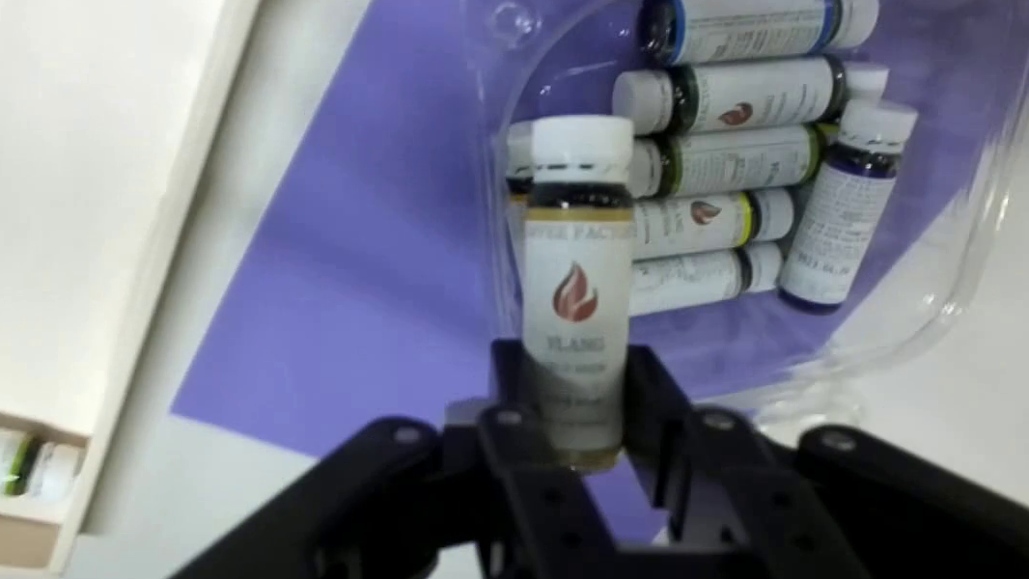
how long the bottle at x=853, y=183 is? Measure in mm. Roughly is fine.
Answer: 79
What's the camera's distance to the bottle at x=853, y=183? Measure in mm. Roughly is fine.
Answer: 248
